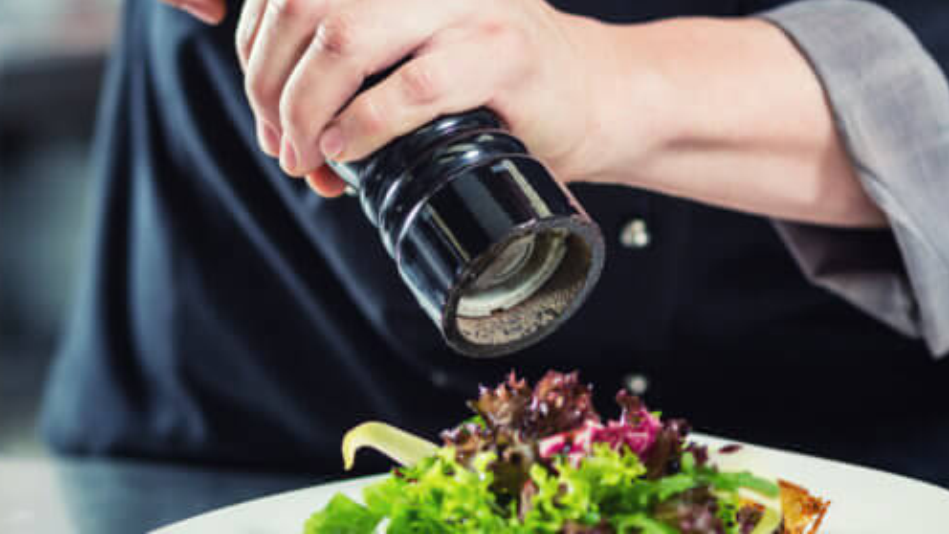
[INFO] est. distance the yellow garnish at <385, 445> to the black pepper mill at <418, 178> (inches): 4.3
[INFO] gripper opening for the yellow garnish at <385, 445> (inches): 0.4
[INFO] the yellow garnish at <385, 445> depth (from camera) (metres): 0.784
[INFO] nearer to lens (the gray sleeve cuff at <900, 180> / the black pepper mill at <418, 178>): black pepper mill
